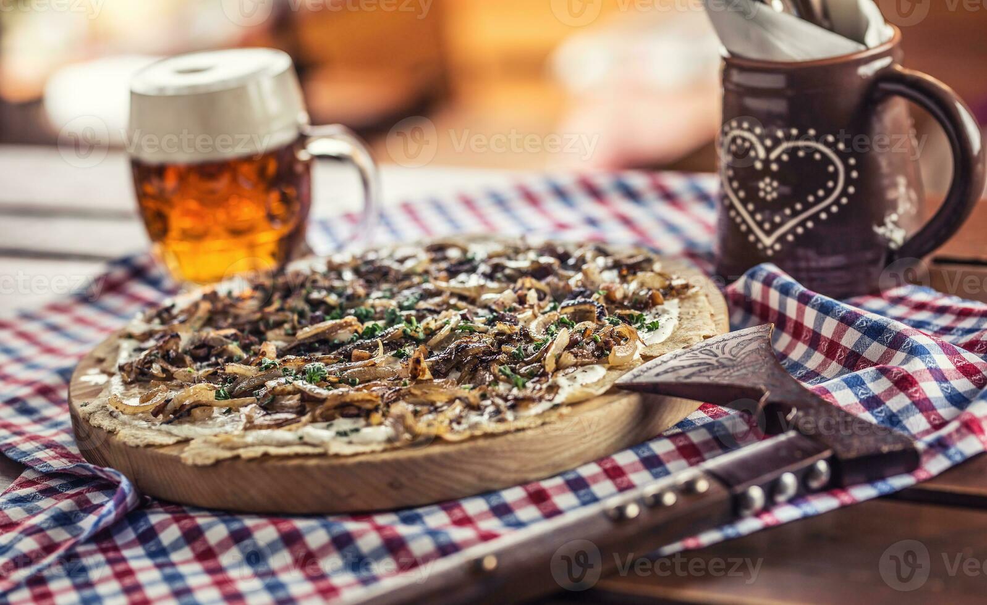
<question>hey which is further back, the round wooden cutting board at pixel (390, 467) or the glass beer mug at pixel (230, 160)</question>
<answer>glass beer mug</answer>
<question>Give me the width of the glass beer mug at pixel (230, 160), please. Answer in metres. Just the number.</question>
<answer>0.133</answer>
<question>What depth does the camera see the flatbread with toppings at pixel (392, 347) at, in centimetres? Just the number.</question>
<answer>81.0</answer>
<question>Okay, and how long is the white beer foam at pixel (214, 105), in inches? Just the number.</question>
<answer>4.0</answer>
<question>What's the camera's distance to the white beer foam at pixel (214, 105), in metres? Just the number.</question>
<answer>0.913</answer>
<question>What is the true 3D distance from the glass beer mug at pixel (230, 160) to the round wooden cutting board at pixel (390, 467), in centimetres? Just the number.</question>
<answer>28.5</answer>
